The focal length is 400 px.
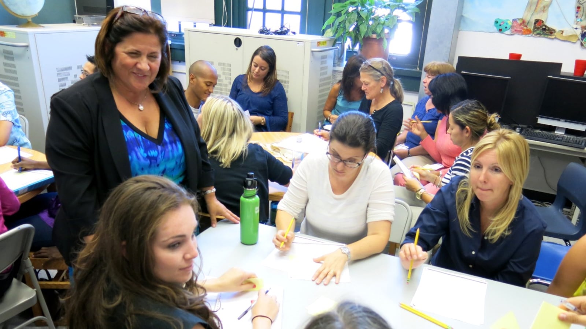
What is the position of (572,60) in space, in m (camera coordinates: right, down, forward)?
(2.61, -0.97, 3.77)

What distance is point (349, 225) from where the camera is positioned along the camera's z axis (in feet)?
5.89

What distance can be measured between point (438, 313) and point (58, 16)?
5.31 meters

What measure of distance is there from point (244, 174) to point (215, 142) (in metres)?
0.24

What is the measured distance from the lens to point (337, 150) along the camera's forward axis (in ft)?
5.51

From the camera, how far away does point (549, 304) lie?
1.29 m

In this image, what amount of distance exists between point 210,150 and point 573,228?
2.25m

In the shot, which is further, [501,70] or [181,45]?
[181,45]

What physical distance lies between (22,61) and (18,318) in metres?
2.60

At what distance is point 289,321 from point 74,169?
2.80 ft

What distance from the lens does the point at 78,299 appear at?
3.34ft

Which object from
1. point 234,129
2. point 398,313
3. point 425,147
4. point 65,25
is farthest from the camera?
point 65,25

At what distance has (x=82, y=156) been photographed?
4.41ft

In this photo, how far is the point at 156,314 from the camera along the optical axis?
96cm

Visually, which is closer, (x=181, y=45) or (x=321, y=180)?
(x=321, y=180)

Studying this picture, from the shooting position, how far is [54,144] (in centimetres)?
130

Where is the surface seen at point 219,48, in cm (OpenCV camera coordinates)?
(-76, -120, 418)

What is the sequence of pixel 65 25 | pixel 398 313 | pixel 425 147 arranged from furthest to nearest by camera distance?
pixel 65 25 → pixel 425 147 → pixel 398 313

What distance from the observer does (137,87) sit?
4.75 feet

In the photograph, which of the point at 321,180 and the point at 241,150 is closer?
the point at 321,180

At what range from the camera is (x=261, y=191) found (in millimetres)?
2252

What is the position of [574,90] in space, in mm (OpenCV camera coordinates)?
(2397, -634, 3438)

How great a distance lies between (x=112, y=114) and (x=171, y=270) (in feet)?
2.09
